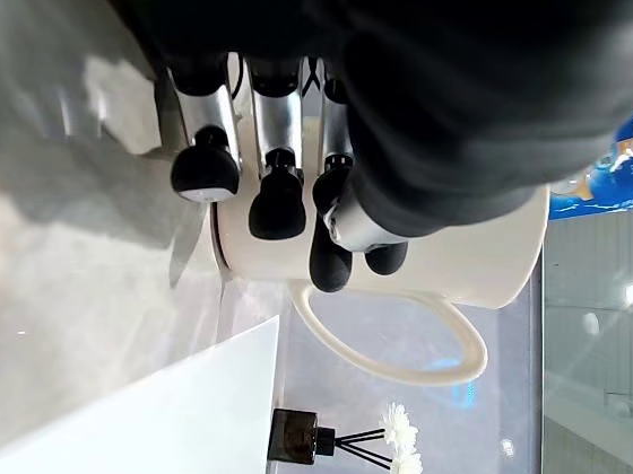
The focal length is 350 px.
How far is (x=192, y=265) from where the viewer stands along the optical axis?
0.169 metres

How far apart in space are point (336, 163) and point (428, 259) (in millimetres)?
75

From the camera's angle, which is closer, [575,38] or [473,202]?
[575,38]

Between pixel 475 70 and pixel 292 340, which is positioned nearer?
pixel 475 70

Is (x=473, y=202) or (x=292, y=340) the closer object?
(x=473, y=202)

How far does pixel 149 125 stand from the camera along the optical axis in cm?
12.7

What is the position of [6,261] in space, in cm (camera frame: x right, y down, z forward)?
(-5.4, 0.4, 6.3)

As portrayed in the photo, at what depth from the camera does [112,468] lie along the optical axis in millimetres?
98

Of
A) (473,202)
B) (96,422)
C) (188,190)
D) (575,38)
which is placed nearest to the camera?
(575,38)

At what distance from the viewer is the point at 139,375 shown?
0.114 metres

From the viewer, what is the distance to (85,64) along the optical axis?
9.6 centimetres

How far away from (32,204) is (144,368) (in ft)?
0.218

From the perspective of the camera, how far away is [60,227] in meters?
0.081

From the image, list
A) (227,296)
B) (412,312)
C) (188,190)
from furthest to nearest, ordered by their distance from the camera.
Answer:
1. (412,312)
2. (227,296)
3. (188,190)

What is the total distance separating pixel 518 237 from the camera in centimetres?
16.7

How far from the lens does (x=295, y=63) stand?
0.398 ft

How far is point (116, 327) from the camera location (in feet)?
0.317

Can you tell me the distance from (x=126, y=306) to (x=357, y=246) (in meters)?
0.071

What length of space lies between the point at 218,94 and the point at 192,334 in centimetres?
11.1

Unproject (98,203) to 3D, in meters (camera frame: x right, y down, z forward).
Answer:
(-0.062, -0.009, 0.103)

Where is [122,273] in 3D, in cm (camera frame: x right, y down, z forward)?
(-6.0, 1.1, 11.1)
